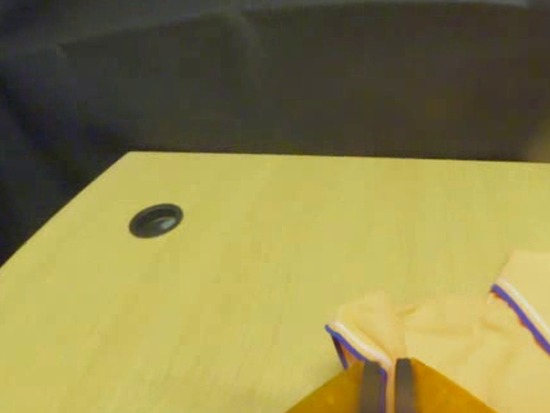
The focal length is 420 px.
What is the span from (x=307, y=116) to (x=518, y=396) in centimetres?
38.7

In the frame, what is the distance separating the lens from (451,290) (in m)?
0.265

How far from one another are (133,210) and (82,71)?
0.299m

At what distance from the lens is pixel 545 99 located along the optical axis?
0.345 meters

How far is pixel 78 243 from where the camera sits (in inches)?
15.30

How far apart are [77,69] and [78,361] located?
485 millimetres

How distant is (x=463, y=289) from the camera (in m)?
0.264

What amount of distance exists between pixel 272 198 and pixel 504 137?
0.261m

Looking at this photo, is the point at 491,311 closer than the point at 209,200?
Yes

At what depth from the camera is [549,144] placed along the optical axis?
14.60 inches

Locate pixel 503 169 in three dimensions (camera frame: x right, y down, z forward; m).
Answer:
(0.240, -0.043, 0.384)

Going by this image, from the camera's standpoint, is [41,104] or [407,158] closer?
[407,158]

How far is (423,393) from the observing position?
0.108m

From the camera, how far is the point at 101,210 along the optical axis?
43.6 cm

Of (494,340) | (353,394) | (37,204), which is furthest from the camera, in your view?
(37,204)

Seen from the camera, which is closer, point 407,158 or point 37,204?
point 407,158

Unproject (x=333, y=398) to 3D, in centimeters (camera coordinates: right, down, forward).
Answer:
(1.4, 6.7, 11.3)

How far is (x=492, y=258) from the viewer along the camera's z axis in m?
0.281

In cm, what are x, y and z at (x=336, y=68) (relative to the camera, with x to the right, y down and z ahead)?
(6.1, -16.8, 41.5)

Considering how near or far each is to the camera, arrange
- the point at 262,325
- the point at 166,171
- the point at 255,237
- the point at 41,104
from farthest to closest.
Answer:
the point at 41,104
the point at 166,171
the point at 255,237
the point at 262,325

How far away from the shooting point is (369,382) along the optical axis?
0.390ft

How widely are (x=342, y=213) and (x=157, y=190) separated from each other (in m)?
0.220

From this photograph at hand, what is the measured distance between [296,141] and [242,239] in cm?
18.2
